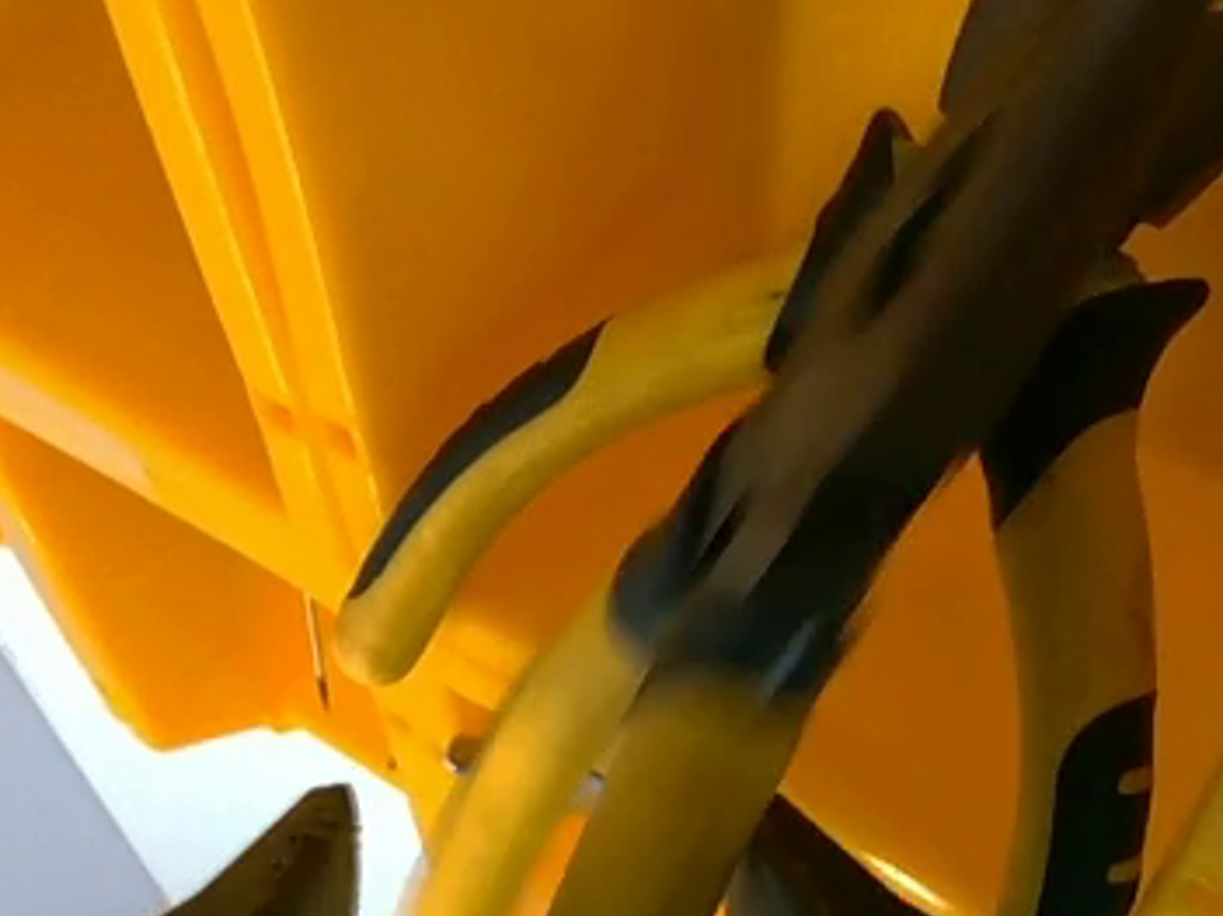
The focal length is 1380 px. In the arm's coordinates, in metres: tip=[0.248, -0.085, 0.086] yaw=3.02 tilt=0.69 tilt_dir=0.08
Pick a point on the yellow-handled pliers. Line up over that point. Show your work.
Yellow-handled pliers: pixel (966, 311)
Spot straight below the gripper: (535, 823)
Error right in the image ~ 0.019 m
Error up in the image ~ 0.063 m
Image right, in the arm's axes = (cos(yaw), sin(yaw)) = (cos(3.02), sin(3.02)) = (-0.993, 0.121)
Image up, in the arm's axes = (-sin(yaw), cos(yaw)) = (-0.121, -0.993)
Move = error right * image right + error up * image up = 0.019 * (-0.993, 0.121) + 0.063 * (-0.121, -0.993) = (-0.026, -0.060) m
Goal = tip + move = (0.248, -0.085) + (-0.026, -0.060) = (0.222, -0.145) m
Length of the move = sqrt((-0.026)**2 + (-0.060)**2) = 0.065 m
Lined up before the move (within 0.02 m)? 0.065 >= 0.02, so no
